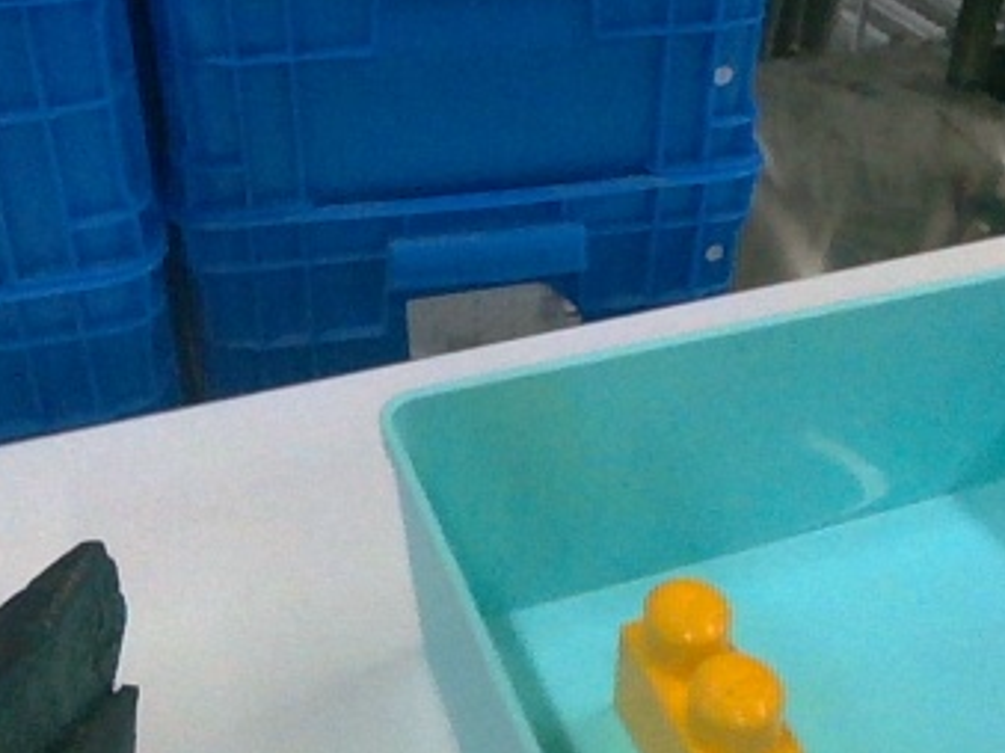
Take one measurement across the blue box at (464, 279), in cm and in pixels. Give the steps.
Real size ≈ 29.9 cm
Edges: (195, 307), (735, 251)
Apparent size = √((735 − 195)² + (307 − 251)²) = 543 px
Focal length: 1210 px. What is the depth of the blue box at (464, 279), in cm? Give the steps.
Depth = focal length × real size ÷ apparent size = 1210 × 29.9 ÷ 543 = 66.6 cm
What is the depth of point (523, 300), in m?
0.656
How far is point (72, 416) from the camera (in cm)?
57.4
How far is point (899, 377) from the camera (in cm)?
44.4
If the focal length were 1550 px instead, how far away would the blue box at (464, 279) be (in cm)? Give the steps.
Depth = focal length × real size ÷ apparent size = 1550 × 29.9 ÷ 543 = 85.3 cm
